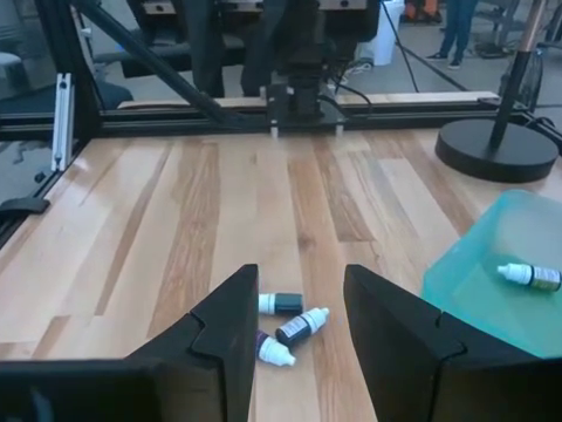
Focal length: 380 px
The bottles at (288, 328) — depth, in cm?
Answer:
That's 29.2 cm.
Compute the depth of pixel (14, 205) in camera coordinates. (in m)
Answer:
Roughly 0.446 m.
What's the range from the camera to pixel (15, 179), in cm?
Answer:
Pixel (15, 179) sits about 211.0 cm away.
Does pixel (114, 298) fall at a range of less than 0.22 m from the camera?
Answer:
no
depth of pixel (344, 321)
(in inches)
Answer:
I'd estimate 12.6 in.
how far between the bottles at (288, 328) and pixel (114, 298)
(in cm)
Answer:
Approximately 16.5 cm.
